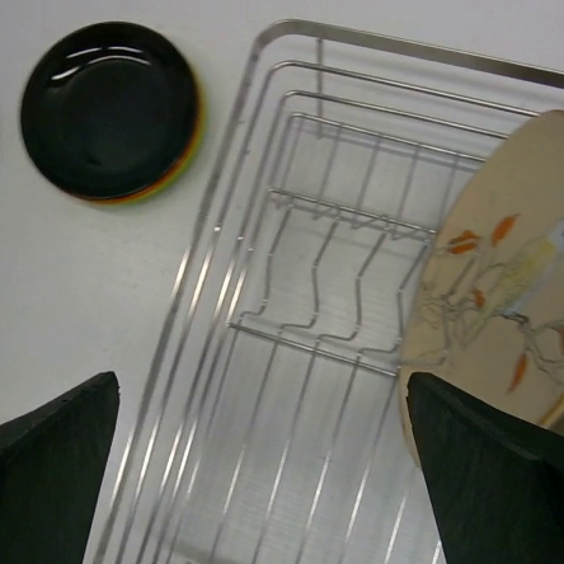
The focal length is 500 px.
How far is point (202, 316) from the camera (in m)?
0.40
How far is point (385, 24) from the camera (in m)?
0.41
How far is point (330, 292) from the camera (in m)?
0.39
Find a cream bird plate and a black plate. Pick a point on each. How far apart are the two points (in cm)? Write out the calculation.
Cream bird plate: at (518, 299), depth ≈ 26.0 cm
Black plate: at (112, 104), depth ≈ 41.4 cm
Difference across the image ≈ 30.8 cm
Depth difference = 41.4 - 26.0 = 15.4 cm
Distance = √(difference across the image² + depth difference²) = √(30.8² + 15.4²) = 34.4 cm
